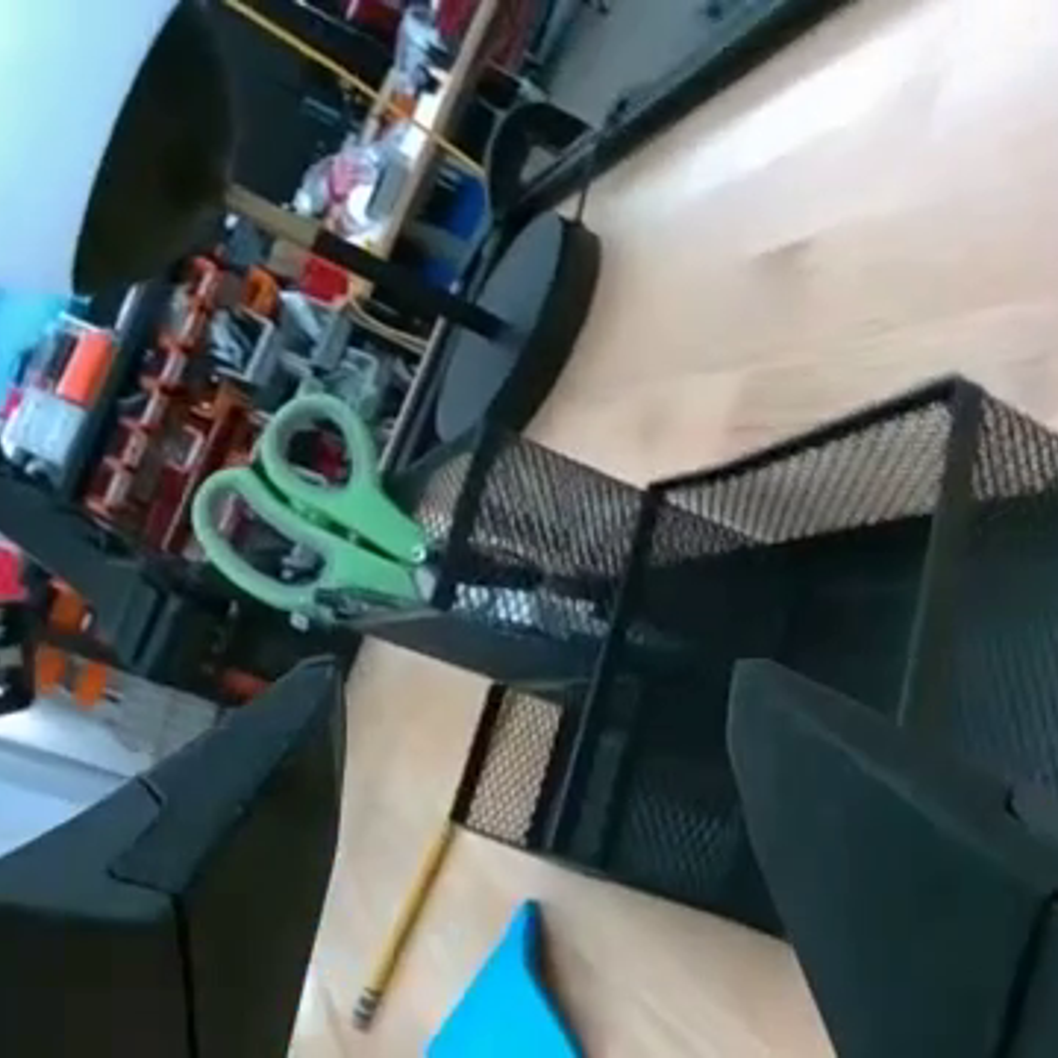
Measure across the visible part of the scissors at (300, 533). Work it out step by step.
Physical size: about 6.5 cm
Endpoints: (224, 575), (380, 489)
Apparent size = sqrt((380 - 224)^2 + (575 - 489)^2) = 178 px
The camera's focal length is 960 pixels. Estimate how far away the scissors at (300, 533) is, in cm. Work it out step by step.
Depth = focal length * physical size / apparent size = 960 * 6.5 / 178 = 35.1 cm
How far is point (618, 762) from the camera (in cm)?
24.8
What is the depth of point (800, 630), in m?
0.257
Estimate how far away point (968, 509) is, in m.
0.163
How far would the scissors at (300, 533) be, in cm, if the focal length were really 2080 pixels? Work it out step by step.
Depth = focal length * physical size / apparent size = 2080 * 6.5 / 178 = 76.0 cm
